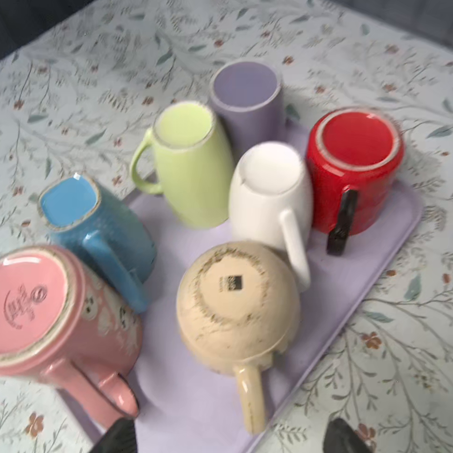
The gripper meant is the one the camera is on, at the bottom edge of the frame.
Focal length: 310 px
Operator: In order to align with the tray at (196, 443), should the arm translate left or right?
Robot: left
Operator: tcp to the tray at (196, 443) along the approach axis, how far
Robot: 10.8 cm
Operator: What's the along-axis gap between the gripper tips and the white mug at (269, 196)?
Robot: 17.0 cm
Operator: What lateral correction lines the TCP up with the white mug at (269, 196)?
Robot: 3.2 cm right
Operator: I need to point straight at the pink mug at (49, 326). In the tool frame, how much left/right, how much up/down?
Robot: 11.2 cm left / 3.9 cm down
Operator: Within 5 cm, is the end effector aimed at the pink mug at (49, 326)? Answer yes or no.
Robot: no
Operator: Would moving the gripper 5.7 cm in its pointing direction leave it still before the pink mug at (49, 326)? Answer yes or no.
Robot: yes
